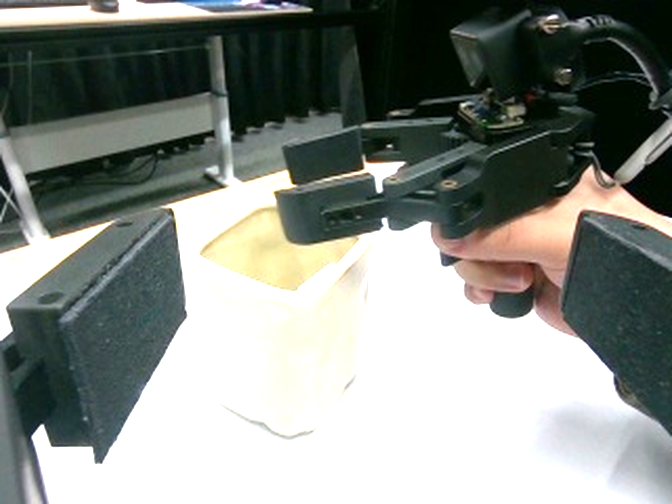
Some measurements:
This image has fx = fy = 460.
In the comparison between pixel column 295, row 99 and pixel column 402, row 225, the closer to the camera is pixel column 402, row 225.
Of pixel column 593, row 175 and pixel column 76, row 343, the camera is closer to pixel column 76, row 343.
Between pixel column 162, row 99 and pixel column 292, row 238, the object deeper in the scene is pixel column 162, row 99.
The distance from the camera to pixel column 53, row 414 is 2.6 inches.
